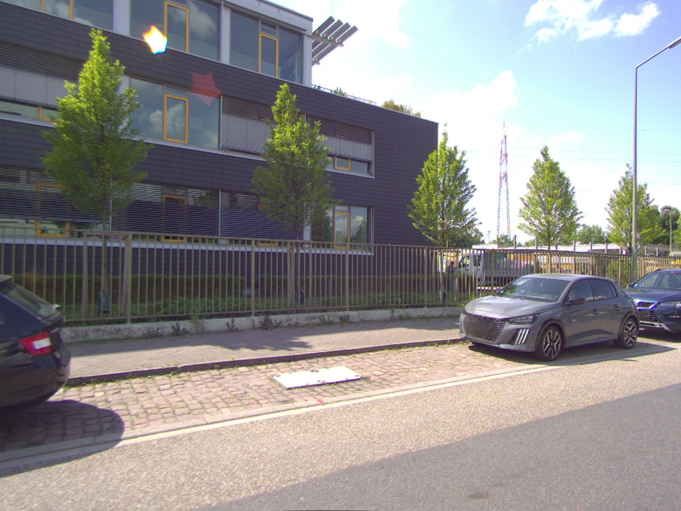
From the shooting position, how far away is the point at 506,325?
24.0 feet

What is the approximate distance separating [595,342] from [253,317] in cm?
719

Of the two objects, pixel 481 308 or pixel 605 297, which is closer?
pixel 481 308

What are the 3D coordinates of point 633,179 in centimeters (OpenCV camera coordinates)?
(1237, -308, 1811)

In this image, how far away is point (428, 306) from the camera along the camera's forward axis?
11662 mm

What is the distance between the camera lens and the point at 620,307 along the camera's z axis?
8.56 meters

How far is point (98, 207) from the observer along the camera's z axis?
8859 millimetres

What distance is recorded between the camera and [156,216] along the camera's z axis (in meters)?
15.9

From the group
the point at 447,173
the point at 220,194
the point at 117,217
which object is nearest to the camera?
the point at 447,173

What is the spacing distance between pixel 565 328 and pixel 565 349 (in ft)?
1.75

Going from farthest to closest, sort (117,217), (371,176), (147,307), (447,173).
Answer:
(371,176) > (117,217) > (447,173) > (147,307)

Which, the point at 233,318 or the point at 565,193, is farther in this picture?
the point at 565,193

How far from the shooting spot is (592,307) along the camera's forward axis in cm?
803

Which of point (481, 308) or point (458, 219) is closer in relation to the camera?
point (481, 308)

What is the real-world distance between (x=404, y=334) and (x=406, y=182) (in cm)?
1589

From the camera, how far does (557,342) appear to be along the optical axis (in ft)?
24.8

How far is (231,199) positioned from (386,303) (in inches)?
364

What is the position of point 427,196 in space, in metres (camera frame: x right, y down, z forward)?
(2.87, -1.87, 13.98)

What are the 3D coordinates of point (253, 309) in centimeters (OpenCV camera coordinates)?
(-198, 118, 950)

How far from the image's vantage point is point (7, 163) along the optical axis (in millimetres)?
13406

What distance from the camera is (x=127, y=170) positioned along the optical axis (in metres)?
9.37

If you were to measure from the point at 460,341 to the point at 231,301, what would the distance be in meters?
4.91

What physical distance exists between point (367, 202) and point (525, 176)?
7.90m
